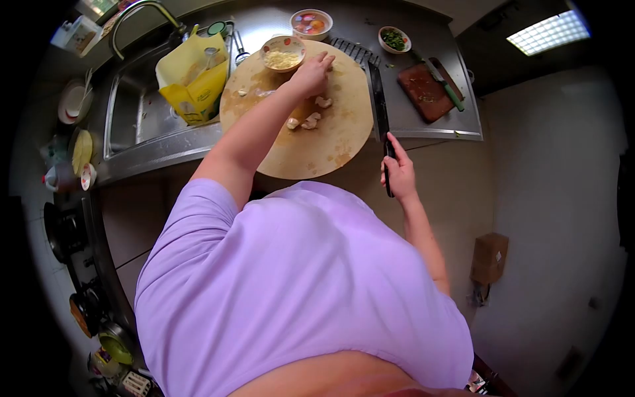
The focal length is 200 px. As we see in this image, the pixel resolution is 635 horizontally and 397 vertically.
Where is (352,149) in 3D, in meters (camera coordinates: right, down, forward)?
(0.075, -0.124, 0.488)

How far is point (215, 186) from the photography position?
209 millimetres

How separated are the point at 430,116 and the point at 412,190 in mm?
337

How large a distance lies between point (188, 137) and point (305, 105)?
1.192ft

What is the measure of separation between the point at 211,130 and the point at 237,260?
49.1cm

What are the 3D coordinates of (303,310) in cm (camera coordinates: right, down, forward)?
(-1.5, 9.1, 14.9)

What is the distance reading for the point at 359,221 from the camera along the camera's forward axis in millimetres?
315

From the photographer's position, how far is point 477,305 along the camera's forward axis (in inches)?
61.46

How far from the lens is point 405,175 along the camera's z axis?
0.385m

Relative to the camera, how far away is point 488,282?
58.39 inches

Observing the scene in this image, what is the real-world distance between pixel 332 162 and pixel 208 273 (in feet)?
1.289

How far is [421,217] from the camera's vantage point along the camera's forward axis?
38.1 cm

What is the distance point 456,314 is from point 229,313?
0.276 meters

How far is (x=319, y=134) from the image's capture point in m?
0.478

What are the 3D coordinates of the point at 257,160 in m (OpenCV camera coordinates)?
(-0.095, -0.058, 0.288)

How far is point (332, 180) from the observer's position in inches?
48.96

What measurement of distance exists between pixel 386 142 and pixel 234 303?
396mm

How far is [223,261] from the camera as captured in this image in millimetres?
154
